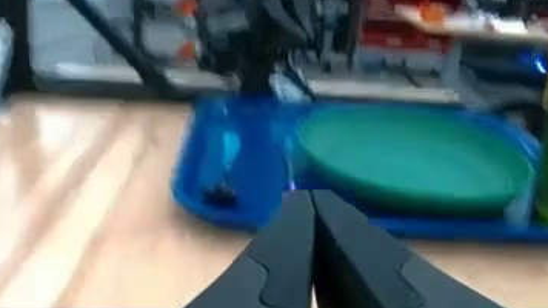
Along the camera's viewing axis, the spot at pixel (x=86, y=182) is 49 cm out.
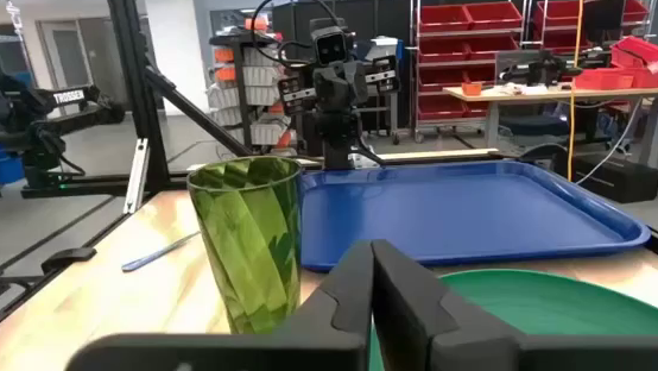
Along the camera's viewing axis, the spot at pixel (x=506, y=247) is 46 cm out.
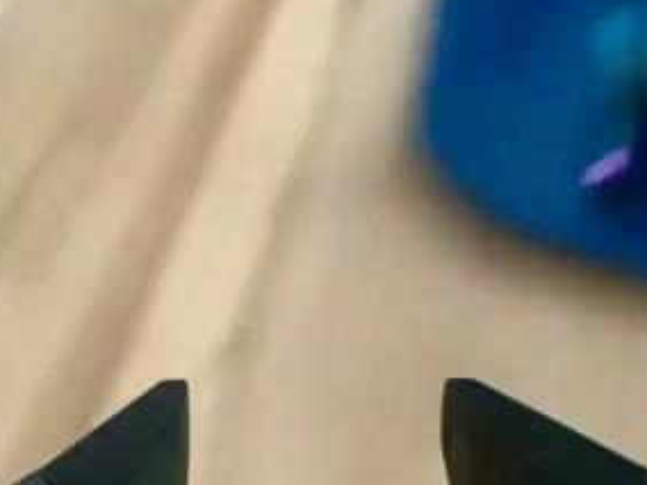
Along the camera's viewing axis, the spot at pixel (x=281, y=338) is 30 cm out.
